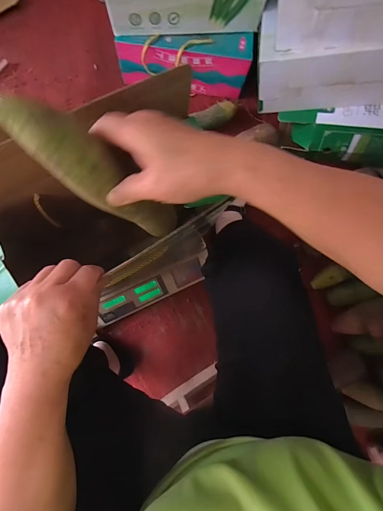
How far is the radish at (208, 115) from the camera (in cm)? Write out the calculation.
Edge pixels: (189, 124), (236, 104)
Physical size ≈ 14.1 cm
Size in the image = √((236 − 189)² + (124 − 104)²) = 51 px
Focal length ≈ 260 px
Depth = focal length × physical size / size in the image = 260 × 14.1 / 51 = 71.9 cm
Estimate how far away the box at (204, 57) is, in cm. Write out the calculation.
Edge pixels: (118, 64), (251, 64)
Physical size ≈ 35.1 cm
Size in the image = 251 − 118 = 133 px
Depth = focal length × physical size / size in the image = 260 × 35.1 / 133 = 68.6 cm
